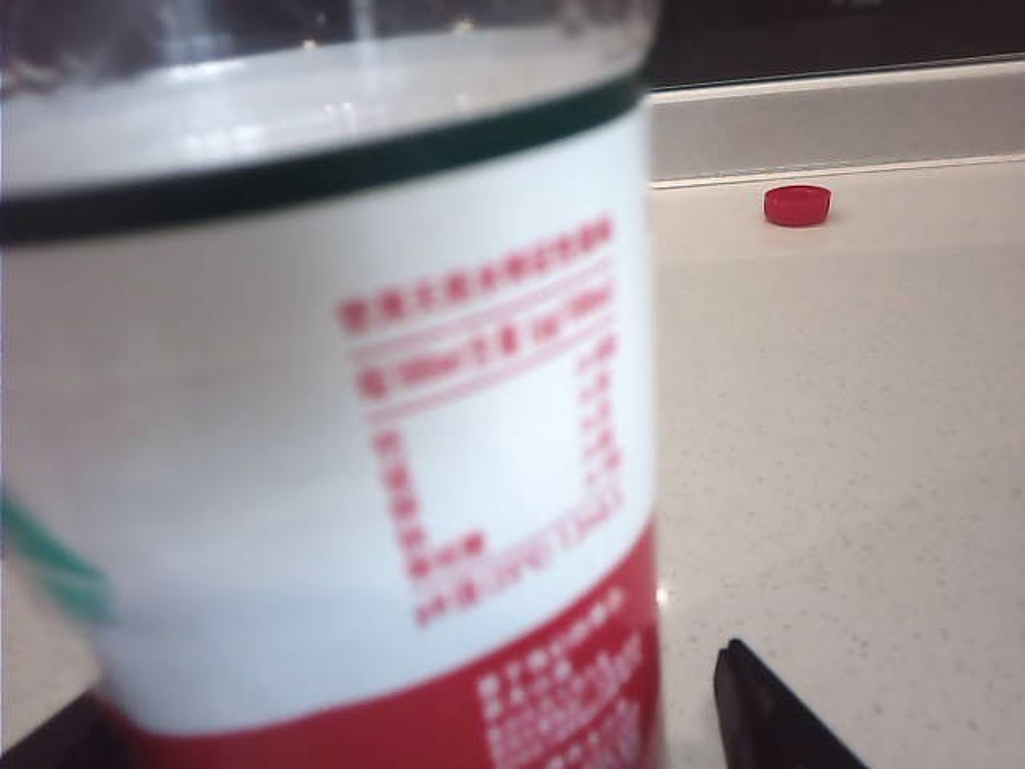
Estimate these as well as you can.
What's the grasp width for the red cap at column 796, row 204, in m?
0.034
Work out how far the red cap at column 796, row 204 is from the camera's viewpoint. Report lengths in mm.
386
